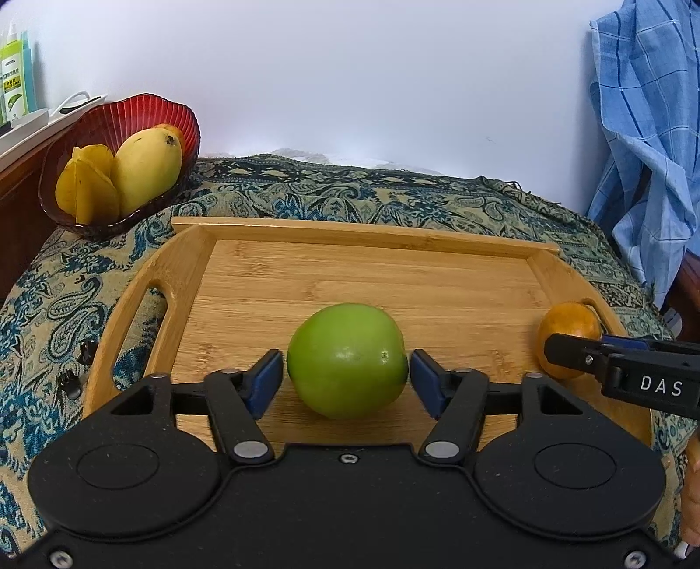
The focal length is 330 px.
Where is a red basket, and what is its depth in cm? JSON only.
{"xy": [110, 123], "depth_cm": 32.4}
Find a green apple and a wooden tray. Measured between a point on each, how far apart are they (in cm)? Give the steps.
Green apple: at (346, 356), depth ≈ 13.1 cm
Wooden tray: at (239, 283), depth ≈ 23.4 cm
Offset in the image plane ≈ 8.5 cm
Depth offset = 23.4 - 13.1 = 10.3 cm
Total distance = √(offset in the image plane² + depth offset²) = √(8.5² + 10.3²) = 13.4 cm
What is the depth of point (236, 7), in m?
0.35
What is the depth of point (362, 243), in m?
0.28
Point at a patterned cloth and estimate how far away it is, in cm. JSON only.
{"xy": [76, 301], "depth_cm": 20.6}
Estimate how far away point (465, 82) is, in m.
0.45
